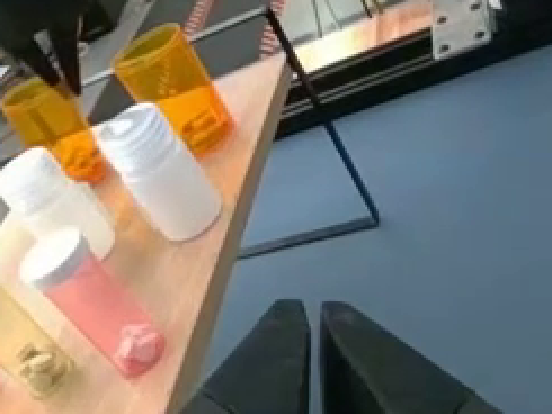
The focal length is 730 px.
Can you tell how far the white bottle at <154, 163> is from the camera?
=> The camera is 0.328 m from the white bottle at <154, 163>.
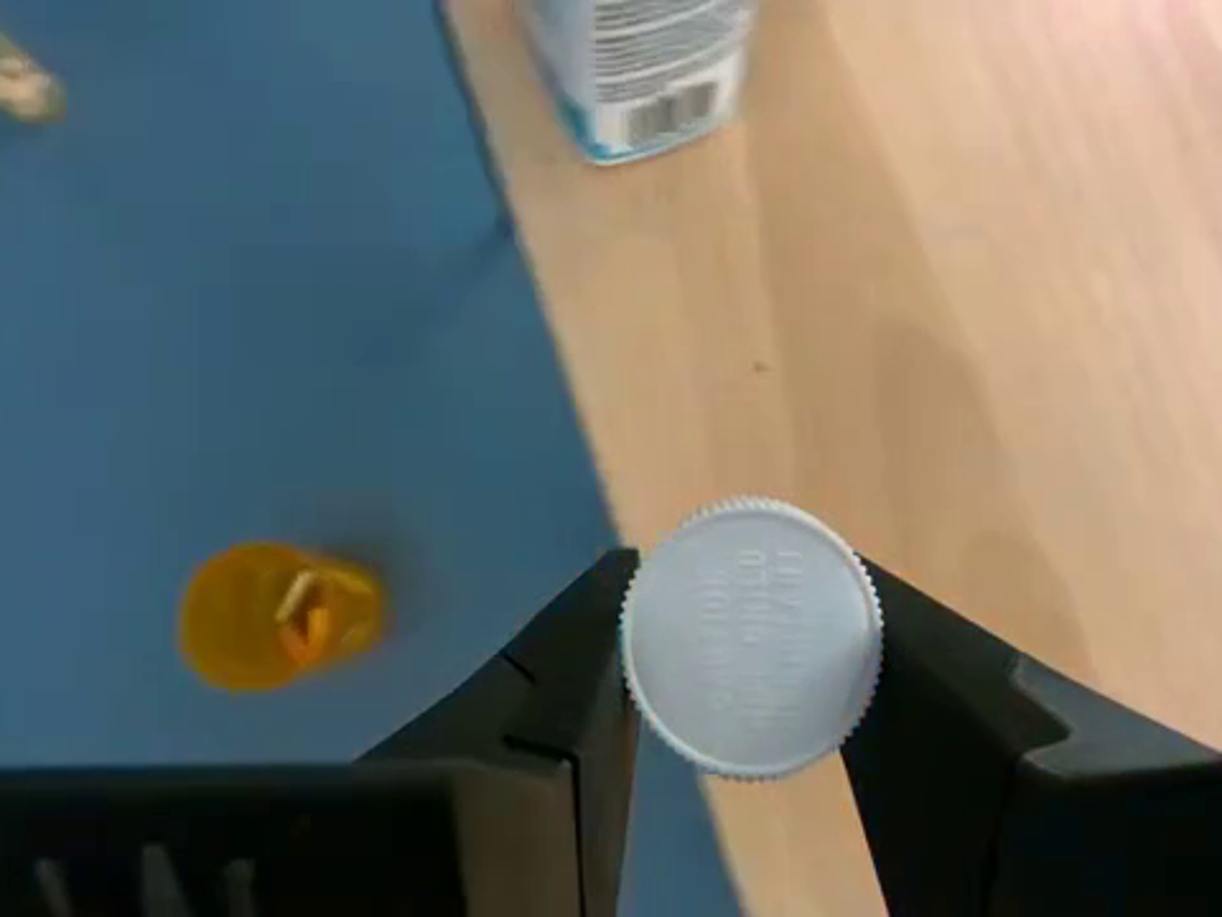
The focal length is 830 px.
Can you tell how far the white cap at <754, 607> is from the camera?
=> The camera is 0.077 m from the white cap at <754, 607>.
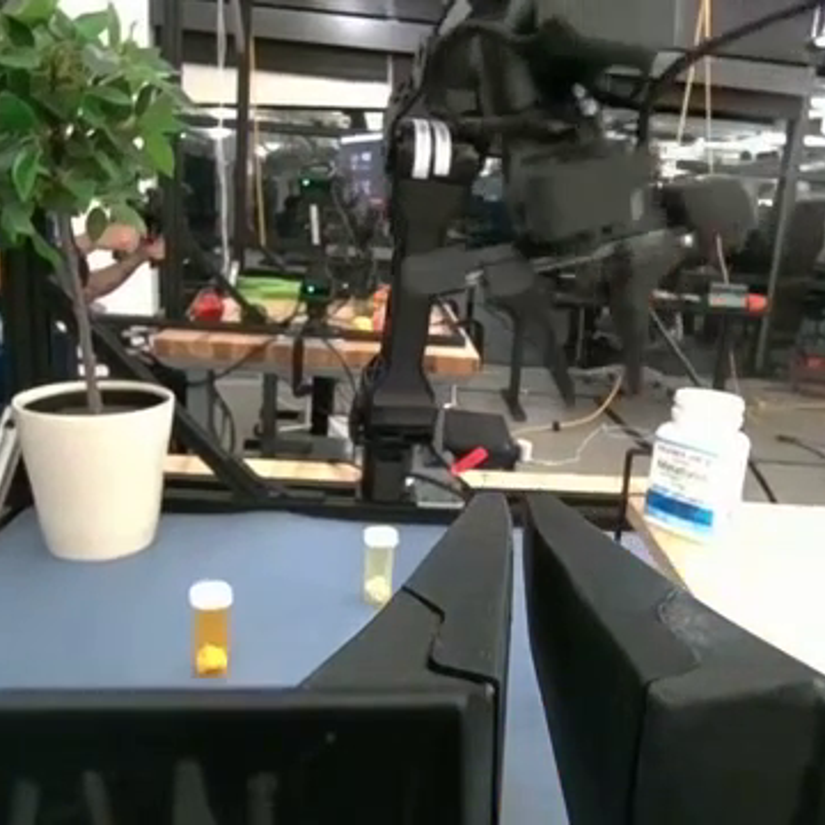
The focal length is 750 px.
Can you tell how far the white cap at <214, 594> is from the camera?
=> The camera is 0.504 m from the white cap at <214, 594>.
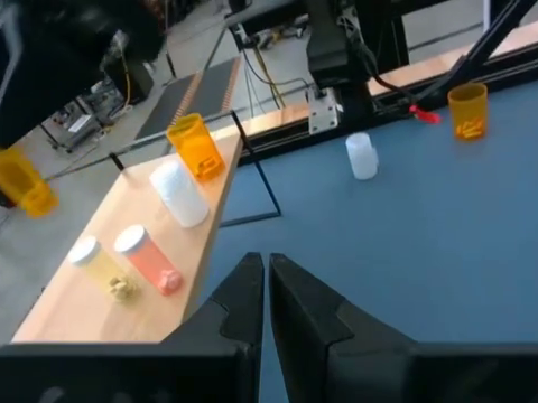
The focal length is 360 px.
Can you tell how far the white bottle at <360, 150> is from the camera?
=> The camera is 0.496 m from the white bottle at <360, 150>.
